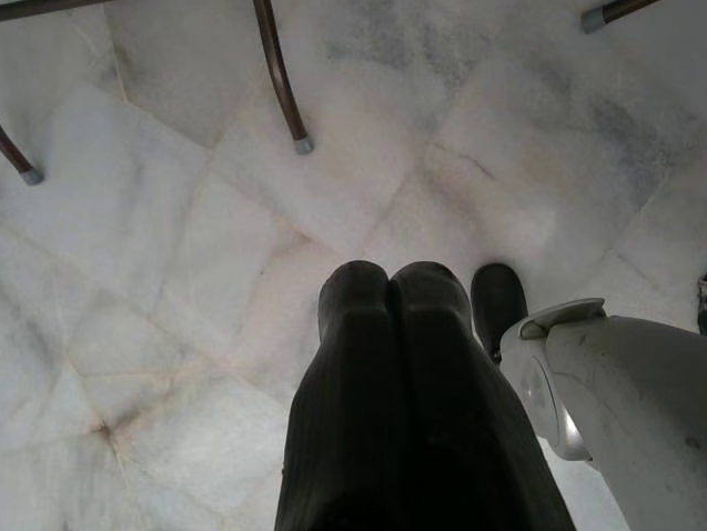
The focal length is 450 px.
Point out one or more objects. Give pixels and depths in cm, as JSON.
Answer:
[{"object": "tiled floor", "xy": [198, 278], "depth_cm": 69.1}]

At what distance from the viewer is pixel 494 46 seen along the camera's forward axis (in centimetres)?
61.1

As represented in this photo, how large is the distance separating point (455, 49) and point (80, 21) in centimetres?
57.5

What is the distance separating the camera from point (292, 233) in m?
0.66

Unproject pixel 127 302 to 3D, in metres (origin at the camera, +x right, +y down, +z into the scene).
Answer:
(-0.358, 0.059, 0.715)

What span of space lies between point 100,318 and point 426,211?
541mm

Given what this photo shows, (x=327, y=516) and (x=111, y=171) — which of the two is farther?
(x=111, y=171)

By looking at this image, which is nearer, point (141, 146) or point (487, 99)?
point (487, 99)

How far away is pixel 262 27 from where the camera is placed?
0.51 m

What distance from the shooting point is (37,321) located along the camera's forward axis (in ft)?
2.46

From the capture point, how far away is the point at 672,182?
1.898ft

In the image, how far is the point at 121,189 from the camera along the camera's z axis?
70.2 cm

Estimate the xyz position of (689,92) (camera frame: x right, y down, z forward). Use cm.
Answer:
(43.4, -22.3, 57.9)

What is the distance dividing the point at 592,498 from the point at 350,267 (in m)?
0.72

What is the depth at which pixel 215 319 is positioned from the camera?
0.69 metres

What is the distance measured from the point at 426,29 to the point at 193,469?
0.75 metres

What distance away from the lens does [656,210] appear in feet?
1.91

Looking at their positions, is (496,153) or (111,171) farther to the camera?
(111,171)
